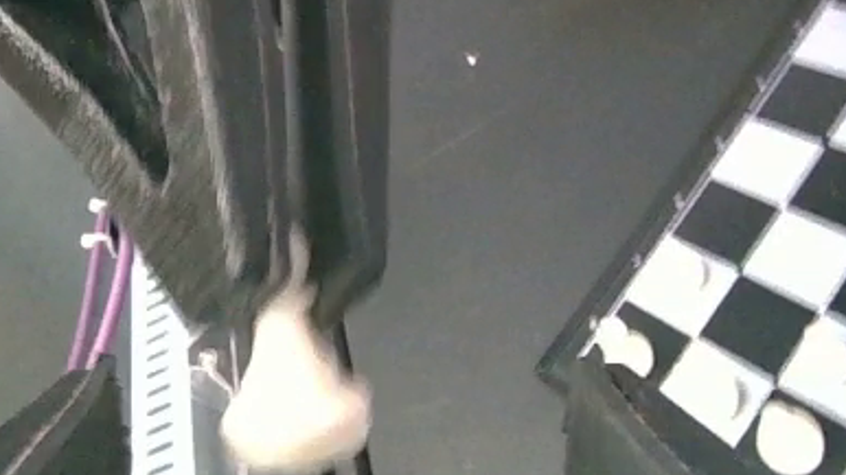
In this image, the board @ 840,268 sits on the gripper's right.
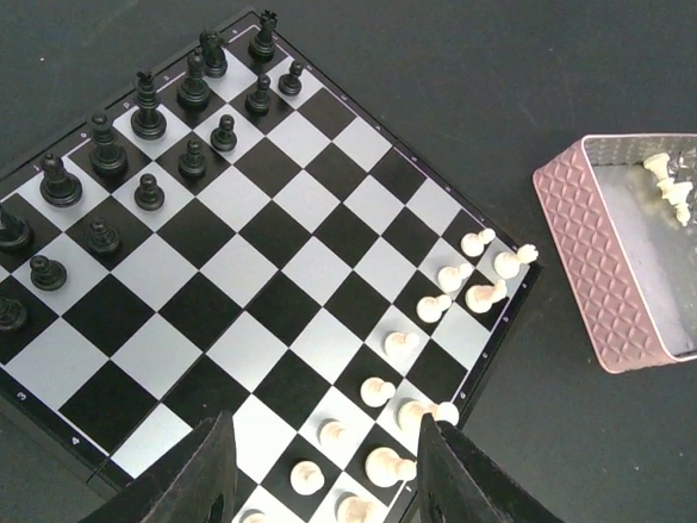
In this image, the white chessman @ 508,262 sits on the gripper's right.
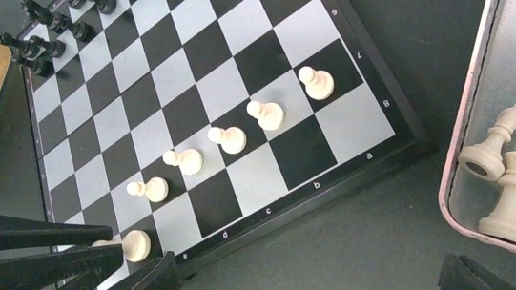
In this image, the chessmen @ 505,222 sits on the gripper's right.
